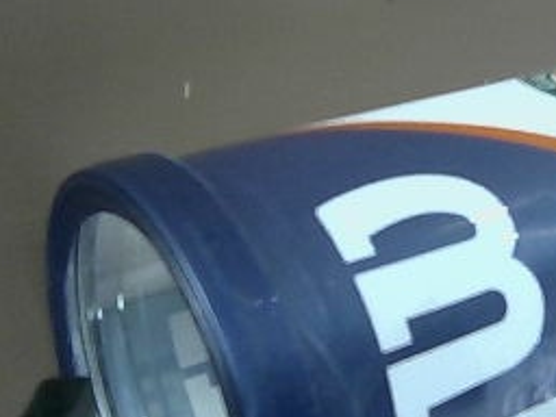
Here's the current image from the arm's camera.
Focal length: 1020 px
How far is the spot at pixel <470, 29> from where the picture was taken? A rough figure will do.
229 mm
please estimate depth for the spot at pixel <24, 144>
A rough figure will do.
182 mm
Which is the more distant of the spot at pixel <142, 316> and the spot at pixel <250, 357>?
The spot at pixel <142, 316>
Quick one: depth of the spot at pixel <415, 387>? A rough figure will do.
139 mm
Please tell me whether the spot at pixel <370, 296> or the spot at pixel <48, 20> is farther from the camera.
The spot at pixel <48, 20>
Q: distance between the spot at pixel <250, 357> and the spot at pixel <370, 296>? A rough figure will do.
19 mm
